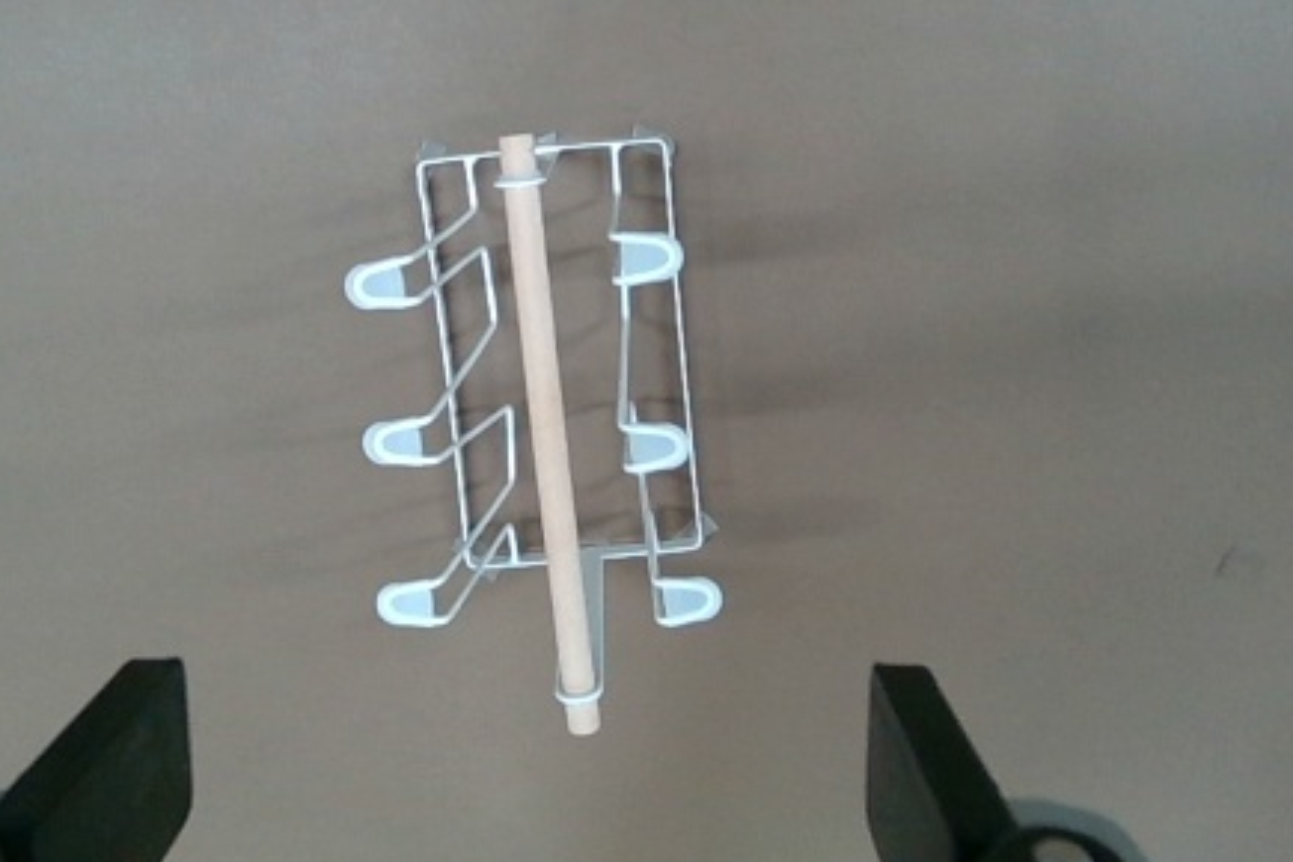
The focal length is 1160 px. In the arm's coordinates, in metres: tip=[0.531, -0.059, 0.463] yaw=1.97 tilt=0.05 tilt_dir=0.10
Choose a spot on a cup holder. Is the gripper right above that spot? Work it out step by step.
Cup holder: at (655, 450)
Going straight down, the gripper lands at: (595, 295)
Error right in the picture: about 0.026 m
Error up in the picture: about -0.044 m
Picture right, in the arm's axes = (cos(yaw), sin(yaw)) = (cos(1.97), sin(1.97)) = (-0.389, 0.921)
Picture up, in the arm's axes = (-sin(yaw), cos(yaw)) = (-0.921, -0.389)
Move = error right * picture right + error up * picture up = 0.026 * (-0.389, 0.921) + (-0.044) * (-0.921, -0.389) = (0.030, 0.041) m
Goal = tip + move = (0.531, -0.059) + (0.030, 0.041) = (0.561, -0.018) m
Length of the move = sqrt(0.030^2 + 0.041^2) = 0.051 m
Lined up (within 0.02 m)? 0.051 >= 0.02, so no
